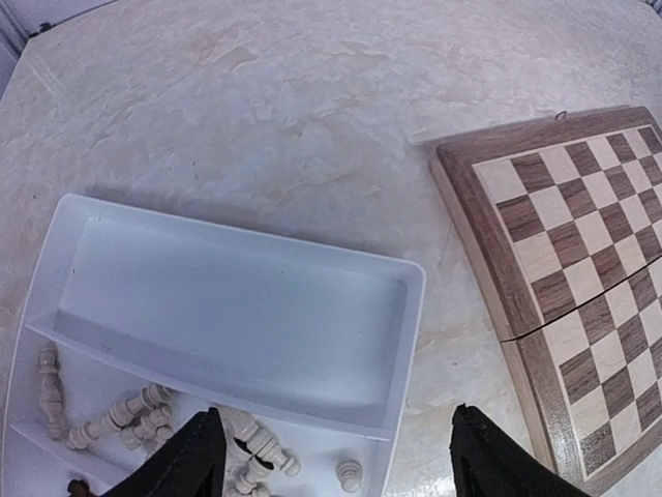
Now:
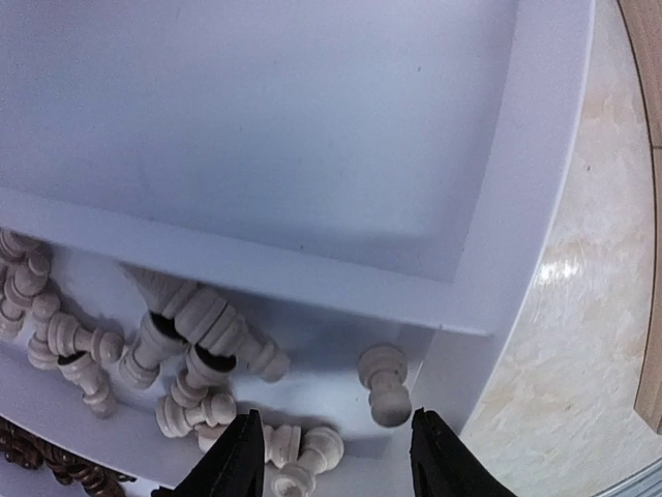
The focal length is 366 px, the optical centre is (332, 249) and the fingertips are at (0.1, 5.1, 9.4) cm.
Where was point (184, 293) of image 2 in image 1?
[253, 430]
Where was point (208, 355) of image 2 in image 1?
[261, 461]
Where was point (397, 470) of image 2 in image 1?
out of view
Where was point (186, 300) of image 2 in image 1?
[253, 434]
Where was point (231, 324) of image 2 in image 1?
[274, 445]
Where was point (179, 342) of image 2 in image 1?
[247, 453]
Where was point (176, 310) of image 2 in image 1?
[248, 438]
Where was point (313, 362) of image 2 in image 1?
[313, 469]
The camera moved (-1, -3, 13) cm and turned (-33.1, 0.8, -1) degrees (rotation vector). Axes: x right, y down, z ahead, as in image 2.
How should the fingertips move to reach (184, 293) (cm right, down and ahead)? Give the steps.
Same point in image 1: (253, 430)
Lens distortion: too large to triangulate
Depth ~ 9.7 cm
Right of the camera ~ -4.1 cm
Down from the camera ~ 1.2 cm
From the fingertips = (right, down, depth) - fingertips = (-4.1, 1.2, 9.7) - (0.1, 5.1, 9.4) = (-4.2, -3.9, 0.3) cm
Between the fingers? no
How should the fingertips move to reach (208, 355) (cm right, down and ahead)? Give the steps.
Same point in image 1: (261, 461)
Lens distortion: too large to triangulate
Depth ~ 10.3 cm
Right of the camera ~ -3.7 cm
Down from the camera ~ 3.2 cm
From the fingertips = (right, down, depth) - fingertips = (-3.7, 3.2, 10.3) - (0.1, 5.1, 9.4) = (-3.8, -1.9, 0.9) cm
Between the fingers? no
